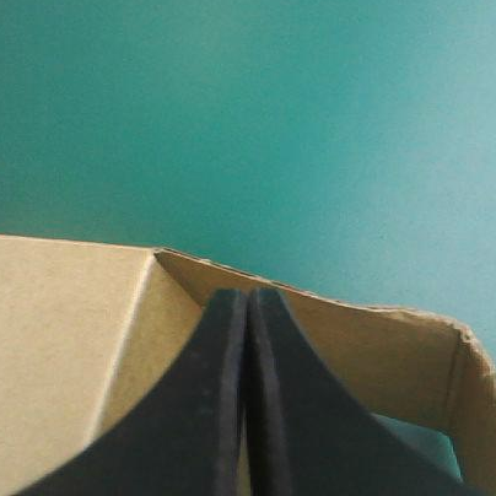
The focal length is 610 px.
(1) Determine whether the gripper is lined up with the bare cover seen at 217,54 to a tolerance of 0.04 m. (Y/N)
Solution: Y
(2) how far do I still have to push forward to be even with the bare cover seen at 217,54
Answer in a sentence.
Solution: Projected onto the approach axis, the distance from the fingertips to the bare cover seen at 217,54 comes to 0.338 m.
